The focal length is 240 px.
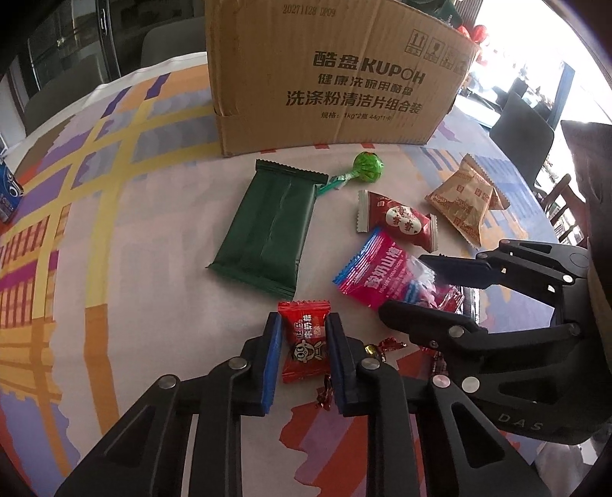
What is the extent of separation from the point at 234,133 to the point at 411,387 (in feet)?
0.62

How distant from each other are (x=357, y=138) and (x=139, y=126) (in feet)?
0.83

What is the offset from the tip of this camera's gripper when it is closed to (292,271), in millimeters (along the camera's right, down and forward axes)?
(-6, -28, 2)

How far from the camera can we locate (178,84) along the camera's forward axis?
25.8 centimetres

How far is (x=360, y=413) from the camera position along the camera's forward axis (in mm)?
64

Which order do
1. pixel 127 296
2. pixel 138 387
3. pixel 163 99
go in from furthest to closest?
pixel 163 99 > pixel 127 296 > pixel 138 387

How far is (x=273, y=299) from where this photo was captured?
0.13m

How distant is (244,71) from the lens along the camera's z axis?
110mm

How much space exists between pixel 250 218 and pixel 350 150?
124 millimetres

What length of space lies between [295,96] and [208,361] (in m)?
0.18

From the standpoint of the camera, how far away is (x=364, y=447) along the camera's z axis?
99mm

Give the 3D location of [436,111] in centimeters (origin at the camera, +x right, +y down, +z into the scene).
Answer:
(13.7, -15.3, 17.8)

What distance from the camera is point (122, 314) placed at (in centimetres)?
11.3

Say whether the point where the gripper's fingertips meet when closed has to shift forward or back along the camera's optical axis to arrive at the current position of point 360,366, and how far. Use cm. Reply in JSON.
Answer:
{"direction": "back", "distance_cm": 5.6}

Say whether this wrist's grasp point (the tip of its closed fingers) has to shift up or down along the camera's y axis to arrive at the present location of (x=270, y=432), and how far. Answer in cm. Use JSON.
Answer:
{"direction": "down", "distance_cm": 5.7}

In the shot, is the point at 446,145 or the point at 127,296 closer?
the point at 127,296

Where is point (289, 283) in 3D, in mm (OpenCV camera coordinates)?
(-8, 13, 133)

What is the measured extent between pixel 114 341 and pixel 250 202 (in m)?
0.13

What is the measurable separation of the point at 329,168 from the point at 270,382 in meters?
0.17

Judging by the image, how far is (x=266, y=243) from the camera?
0.450ft

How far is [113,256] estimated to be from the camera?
0.422 ft

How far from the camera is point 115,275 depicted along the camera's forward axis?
0.12 meters

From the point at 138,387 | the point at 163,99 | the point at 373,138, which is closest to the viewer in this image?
the point at 138,387

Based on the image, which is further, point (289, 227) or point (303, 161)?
point (303, 161)

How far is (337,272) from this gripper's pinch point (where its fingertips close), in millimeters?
37

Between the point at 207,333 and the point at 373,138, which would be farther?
the point at 373,138

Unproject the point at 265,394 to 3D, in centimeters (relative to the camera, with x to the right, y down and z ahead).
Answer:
(-1.2, 4.4, 6.7)
